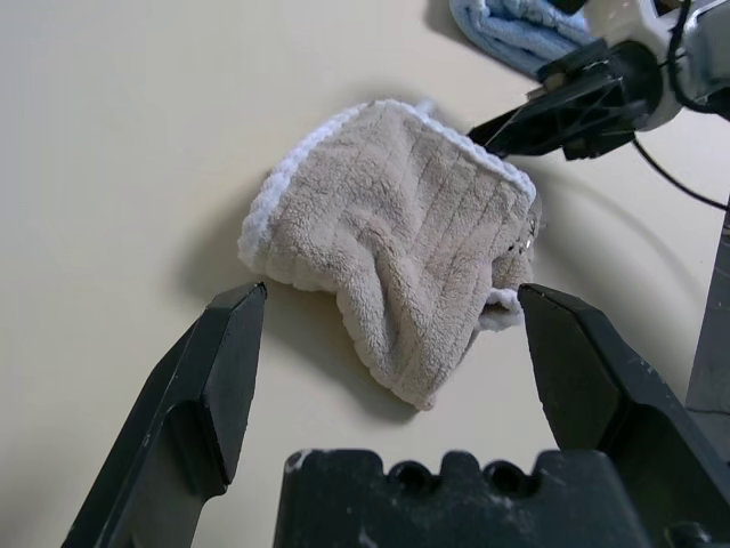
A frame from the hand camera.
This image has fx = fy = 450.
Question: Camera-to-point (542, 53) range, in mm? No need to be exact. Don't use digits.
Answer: Four hundred eighteen millimetres

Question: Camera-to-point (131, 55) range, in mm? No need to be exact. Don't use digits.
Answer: Two hundred sixty-six millimetres

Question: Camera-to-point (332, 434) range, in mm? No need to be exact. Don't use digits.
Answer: One hundred ninety-three millimetres

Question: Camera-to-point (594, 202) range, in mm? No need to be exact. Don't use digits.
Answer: Three hundred fifty-three millimetres

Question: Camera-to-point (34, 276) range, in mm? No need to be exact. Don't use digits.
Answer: One hundred eighty-six millimetres

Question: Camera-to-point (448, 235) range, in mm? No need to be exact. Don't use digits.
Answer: Two hundred twenty-nine millimetres

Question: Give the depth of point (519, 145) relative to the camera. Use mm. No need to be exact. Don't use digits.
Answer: Three hundred three millimetres

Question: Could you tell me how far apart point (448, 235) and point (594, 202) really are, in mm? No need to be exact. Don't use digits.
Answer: One hundred eighty-nine millimetres

